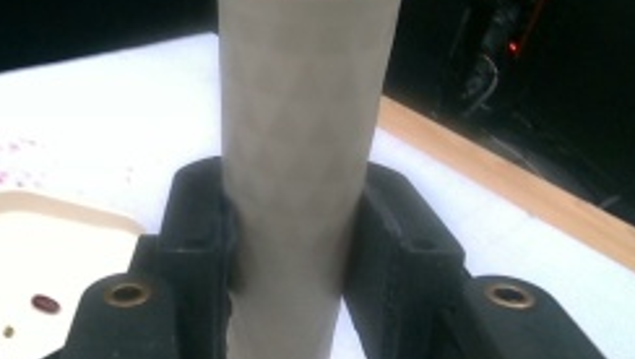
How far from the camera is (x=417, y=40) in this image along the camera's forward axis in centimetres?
157.0

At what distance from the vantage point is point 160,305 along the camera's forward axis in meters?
0.066

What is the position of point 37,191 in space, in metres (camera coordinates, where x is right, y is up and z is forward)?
(-0.171, -0.007, 0.325)

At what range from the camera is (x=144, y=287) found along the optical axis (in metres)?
0.069

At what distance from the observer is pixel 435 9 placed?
1.531 meters

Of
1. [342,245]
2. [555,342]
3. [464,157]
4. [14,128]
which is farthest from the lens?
[464,157]

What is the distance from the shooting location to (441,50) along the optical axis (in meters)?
1.617

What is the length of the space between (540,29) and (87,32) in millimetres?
1457

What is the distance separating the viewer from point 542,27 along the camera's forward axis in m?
1.952

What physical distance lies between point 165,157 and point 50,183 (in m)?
0.088

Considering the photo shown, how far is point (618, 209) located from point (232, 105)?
6.295 ft

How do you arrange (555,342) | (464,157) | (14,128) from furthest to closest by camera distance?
(464,157) > (14,128) > (555,342)

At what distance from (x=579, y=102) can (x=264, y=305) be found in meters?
1.968

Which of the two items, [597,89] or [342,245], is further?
[597,89]

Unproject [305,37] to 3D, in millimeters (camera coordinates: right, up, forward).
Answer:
(-2, 18, 71)

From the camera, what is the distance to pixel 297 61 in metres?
0.073

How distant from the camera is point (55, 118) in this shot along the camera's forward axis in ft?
1.429

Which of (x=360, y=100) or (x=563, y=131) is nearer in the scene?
(x=360, y=100)

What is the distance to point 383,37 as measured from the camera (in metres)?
0.077

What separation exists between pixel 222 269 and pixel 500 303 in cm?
3.6

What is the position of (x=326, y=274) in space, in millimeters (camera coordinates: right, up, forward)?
(1, -16, 95)

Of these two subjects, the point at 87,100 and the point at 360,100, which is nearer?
the point at 360,100

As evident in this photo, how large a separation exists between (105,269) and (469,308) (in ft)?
0.928
